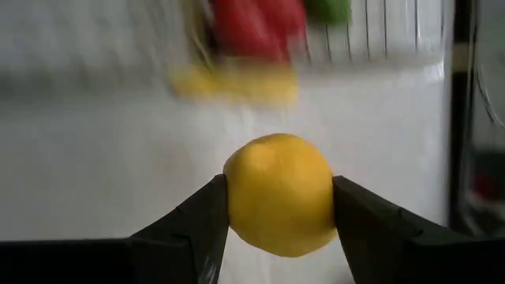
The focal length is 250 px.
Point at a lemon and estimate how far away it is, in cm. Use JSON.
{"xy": [279, 194], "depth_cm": 9.5}
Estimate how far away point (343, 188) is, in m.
0.091
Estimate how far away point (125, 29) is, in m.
0.231
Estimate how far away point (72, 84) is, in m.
0.222
